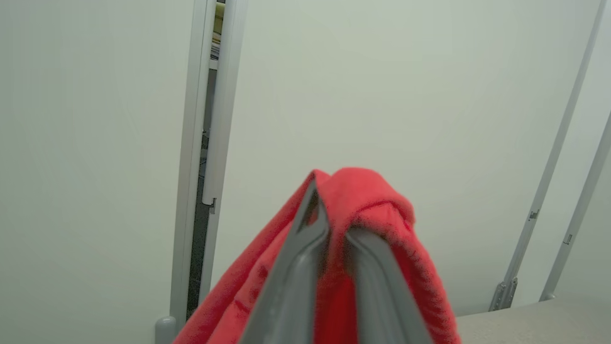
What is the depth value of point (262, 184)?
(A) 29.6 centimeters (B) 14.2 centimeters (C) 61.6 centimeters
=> (C) 61.6 centimeters
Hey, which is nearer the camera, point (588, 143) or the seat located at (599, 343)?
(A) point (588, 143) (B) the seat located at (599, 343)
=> (B) the seat located at (599, 343)
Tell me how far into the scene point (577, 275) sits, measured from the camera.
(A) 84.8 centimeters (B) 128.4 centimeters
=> (A) 84.8 centimeters
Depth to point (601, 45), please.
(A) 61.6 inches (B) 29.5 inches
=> (B) 29.5 inches
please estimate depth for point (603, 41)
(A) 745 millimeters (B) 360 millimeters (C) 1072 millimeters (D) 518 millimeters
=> (A) 745 millimeters
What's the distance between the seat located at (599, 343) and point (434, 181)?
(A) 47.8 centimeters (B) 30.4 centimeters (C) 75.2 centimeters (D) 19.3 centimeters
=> (A) 47.8 centimeters
